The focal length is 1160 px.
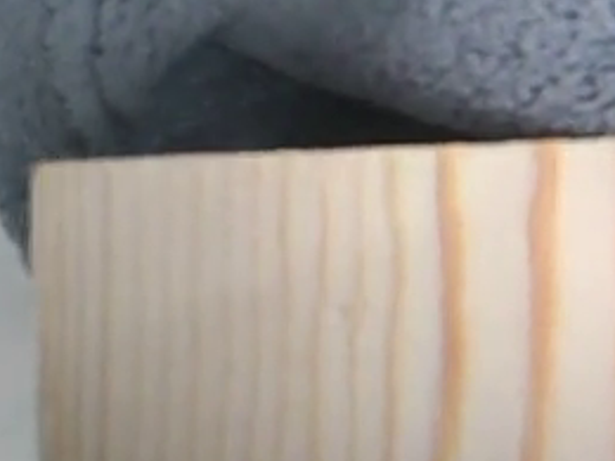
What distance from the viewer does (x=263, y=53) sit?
0.375 feet

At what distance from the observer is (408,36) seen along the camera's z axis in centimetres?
10.1

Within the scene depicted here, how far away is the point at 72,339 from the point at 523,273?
0.134 feet

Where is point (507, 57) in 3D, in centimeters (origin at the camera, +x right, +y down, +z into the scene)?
(1.7, -1.4, 9.7)

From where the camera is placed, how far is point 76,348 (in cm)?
10.7

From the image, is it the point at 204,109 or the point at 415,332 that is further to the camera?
the point at 204,109

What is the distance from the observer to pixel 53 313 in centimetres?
10.8

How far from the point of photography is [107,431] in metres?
0.106

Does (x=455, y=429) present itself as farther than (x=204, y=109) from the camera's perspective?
No

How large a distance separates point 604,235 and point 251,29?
39 mm

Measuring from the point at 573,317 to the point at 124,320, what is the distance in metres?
0.040

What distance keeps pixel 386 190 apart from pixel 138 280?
0.93 inches

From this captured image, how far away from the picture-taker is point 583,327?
9.5 cm

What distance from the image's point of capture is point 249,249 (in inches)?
4.06

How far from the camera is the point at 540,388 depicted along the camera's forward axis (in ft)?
0.312

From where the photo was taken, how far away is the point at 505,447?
0.096m

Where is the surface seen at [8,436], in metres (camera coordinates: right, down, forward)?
(-0.045, 0.032, 0.186)

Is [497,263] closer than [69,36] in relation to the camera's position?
Yes

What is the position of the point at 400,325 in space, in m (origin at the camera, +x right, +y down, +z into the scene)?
(0.008, 0.008, 0.099)

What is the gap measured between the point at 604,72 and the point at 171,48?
0.144 ft

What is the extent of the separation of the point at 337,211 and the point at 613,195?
0.078ft
